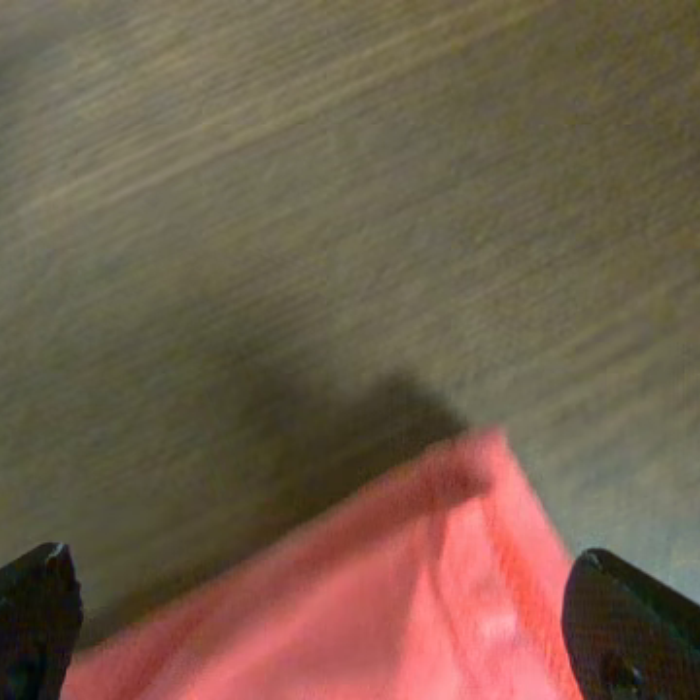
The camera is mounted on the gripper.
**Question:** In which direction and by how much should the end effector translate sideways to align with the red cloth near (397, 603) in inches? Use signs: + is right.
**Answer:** +0.6

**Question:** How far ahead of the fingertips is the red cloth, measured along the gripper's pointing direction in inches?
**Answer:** 1.0

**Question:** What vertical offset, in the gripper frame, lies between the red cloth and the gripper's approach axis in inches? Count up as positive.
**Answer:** -1.2

